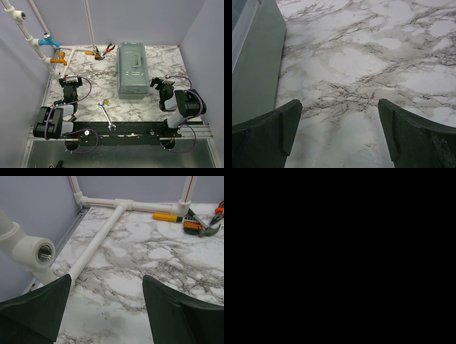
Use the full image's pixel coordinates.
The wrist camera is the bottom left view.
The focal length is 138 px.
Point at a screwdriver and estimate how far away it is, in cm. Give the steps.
Pixel: (166, 217)
Edge pixels: (152, 216), (195, 221)
Span in pixels = √((195 − 152)² + (221 − 216)²) = 43 px
True span ≈ 12.3 cm
Depth = focal length × true span ÷ span in pixels = 138 × 12.3 ÷ 43 = 39.5 cm
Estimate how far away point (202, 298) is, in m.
0.257
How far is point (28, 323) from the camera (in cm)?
7.5
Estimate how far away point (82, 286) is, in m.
0.303
